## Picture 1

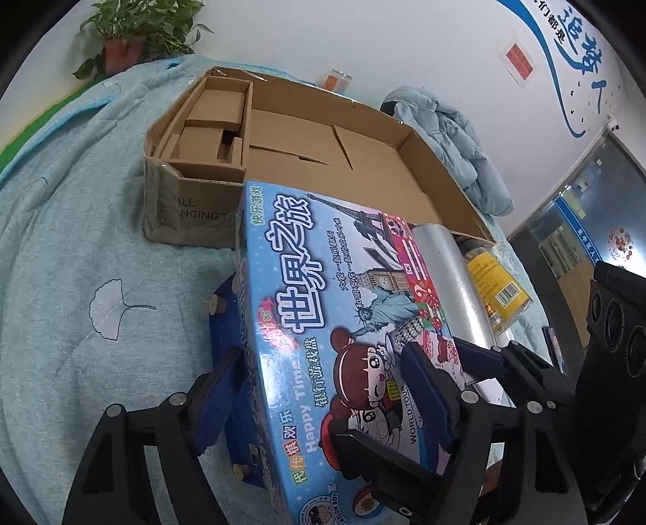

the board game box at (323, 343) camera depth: 0.104 meters
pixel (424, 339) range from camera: 0.134 meters
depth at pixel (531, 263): 1.852 meters
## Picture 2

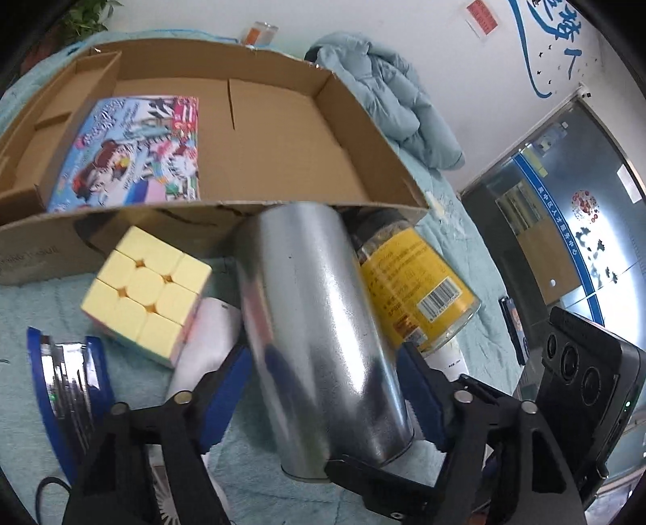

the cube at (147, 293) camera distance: 0.105 meters
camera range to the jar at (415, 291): 0.172 meters
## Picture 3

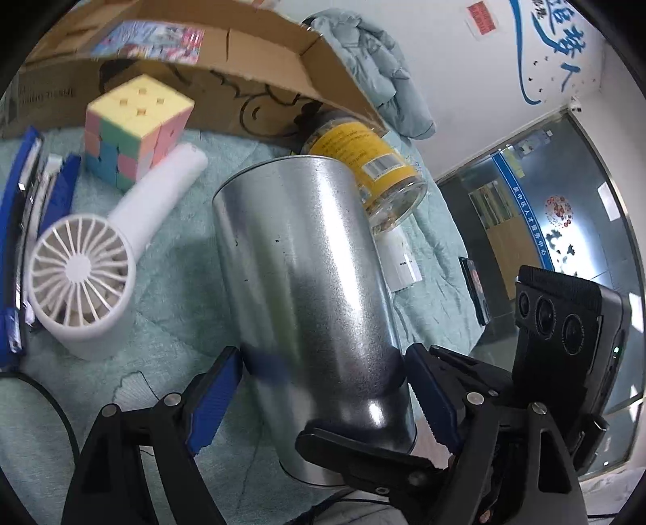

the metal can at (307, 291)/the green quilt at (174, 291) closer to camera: the metal can
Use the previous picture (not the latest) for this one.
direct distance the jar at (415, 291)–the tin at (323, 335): 0.085 meters
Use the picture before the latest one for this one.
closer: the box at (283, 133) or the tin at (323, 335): the tin
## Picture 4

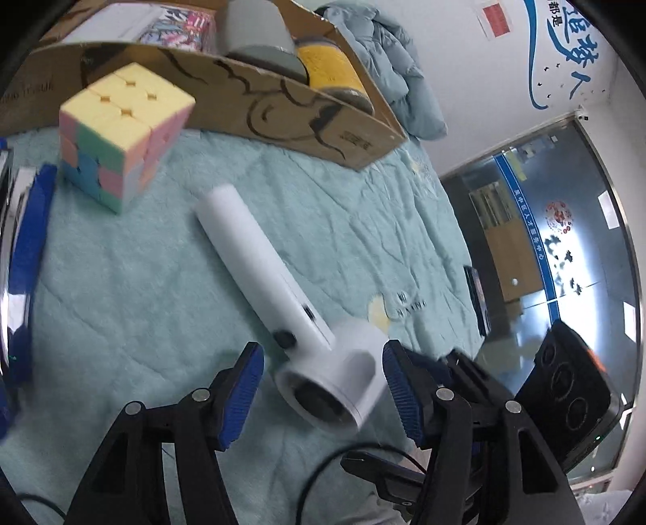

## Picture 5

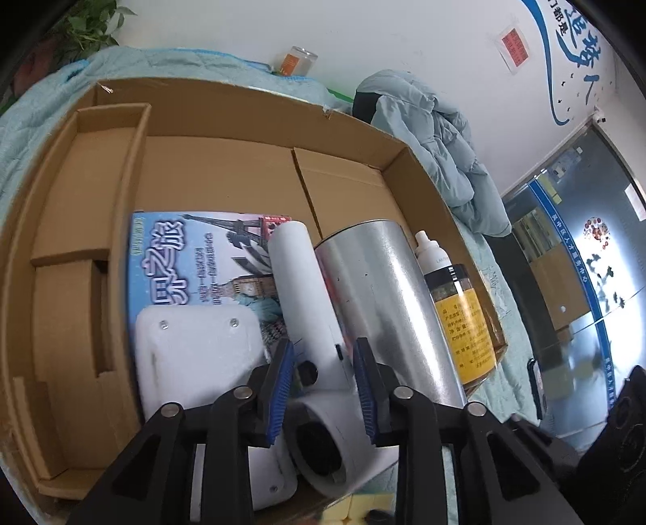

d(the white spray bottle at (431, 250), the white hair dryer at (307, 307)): 0.219 meters
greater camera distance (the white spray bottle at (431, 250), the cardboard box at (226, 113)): the white spray bottle
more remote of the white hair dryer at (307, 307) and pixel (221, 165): pixel (221, 165)
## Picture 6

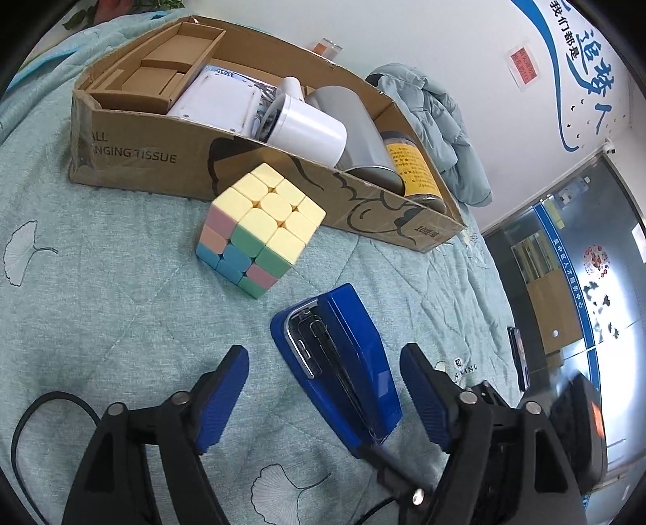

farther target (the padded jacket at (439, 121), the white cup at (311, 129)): the padded jacket
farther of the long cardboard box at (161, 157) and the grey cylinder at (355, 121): the grey cylinder
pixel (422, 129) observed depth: 0.499 meters
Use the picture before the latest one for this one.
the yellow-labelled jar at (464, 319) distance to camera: 0.188 meters
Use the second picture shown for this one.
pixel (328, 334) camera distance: 0.125 meters
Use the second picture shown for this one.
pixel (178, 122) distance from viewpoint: 0.178 meters
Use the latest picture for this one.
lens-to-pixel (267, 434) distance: 0.134 meters
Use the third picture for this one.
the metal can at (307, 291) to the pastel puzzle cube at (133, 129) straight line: 0.136 meters
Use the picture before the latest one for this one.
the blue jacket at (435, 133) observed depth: 0.428 meters
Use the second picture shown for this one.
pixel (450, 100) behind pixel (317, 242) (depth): 0.878 meters
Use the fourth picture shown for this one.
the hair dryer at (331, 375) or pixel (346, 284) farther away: pixel (346, 284)
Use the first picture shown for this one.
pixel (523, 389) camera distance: 0.100 meters
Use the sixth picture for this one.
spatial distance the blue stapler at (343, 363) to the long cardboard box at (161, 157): 0.189 meters
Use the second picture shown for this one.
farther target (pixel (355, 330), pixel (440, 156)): pixel (440, 156)
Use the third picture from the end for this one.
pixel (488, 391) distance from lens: 0.135 meters
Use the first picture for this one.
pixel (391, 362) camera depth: 0.115 meters
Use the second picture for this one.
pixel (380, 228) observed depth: 0.193 meters
